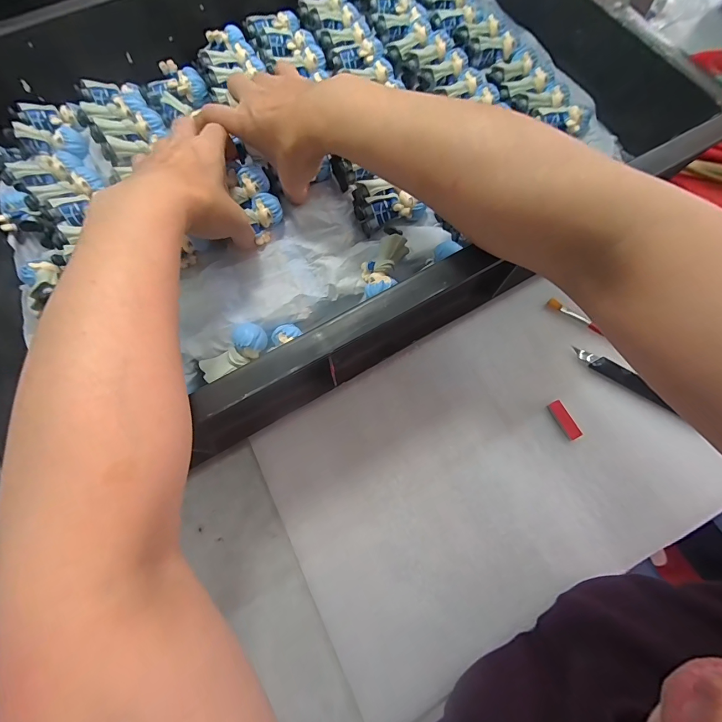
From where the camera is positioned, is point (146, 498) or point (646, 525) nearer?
point (146, 498)

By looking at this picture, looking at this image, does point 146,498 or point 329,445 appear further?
point 329,445

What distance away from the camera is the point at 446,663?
27.6cm

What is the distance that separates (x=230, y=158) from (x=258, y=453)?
0.267 meters

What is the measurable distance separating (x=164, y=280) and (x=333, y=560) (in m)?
0.249

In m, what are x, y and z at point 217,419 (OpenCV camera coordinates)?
(-0.125, 0.051, 0.309)

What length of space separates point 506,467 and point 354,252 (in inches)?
9.43

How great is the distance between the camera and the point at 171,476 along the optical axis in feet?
0.543

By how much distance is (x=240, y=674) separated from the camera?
141 millimetres

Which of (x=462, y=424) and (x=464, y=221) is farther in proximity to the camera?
(x=462, y=424)

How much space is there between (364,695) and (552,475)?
231 millimetres

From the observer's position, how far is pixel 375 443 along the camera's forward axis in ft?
1.072

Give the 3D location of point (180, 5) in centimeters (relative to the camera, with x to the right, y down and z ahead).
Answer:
(-18.1, -35.8, 35.7)

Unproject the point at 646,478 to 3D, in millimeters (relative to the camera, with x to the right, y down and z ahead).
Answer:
(249, 103, 310)

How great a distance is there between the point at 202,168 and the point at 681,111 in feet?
1.331

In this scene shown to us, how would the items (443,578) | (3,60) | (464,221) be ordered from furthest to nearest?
(3,60), (443,578), (464,221)

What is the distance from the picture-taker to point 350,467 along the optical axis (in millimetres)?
322

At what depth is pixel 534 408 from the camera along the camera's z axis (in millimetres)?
339

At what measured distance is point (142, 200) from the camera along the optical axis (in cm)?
20.4

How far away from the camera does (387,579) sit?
0.965 feet

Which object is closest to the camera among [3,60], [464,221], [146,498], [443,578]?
[146,498]

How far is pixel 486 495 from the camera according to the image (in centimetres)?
31.7

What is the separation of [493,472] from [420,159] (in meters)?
0.262
